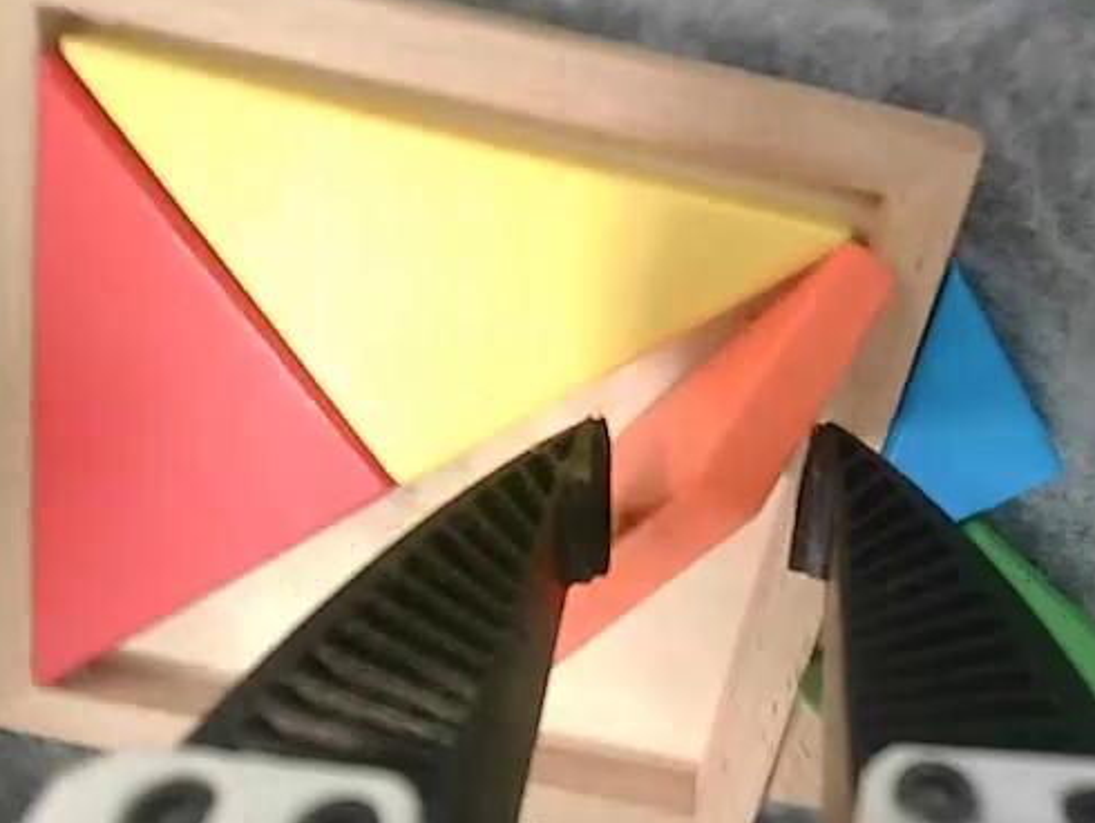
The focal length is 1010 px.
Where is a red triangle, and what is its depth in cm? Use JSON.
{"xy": [193, 455], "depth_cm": 13.8}
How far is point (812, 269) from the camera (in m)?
0.128
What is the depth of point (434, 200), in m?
0.127
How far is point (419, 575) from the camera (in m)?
0.098
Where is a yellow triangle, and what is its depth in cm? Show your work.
Location: (452, 276)
Opposite edges: (361, 438), (463, 109)
Span in pixels = sqrt((463 - 361)^2 + (438 - 109)^2) = 344 px
Real span ≈ 4.7 cm
Depth = focal length * real span / span in pixels = 1010 * 4.7 / 344 = 13.8 cm
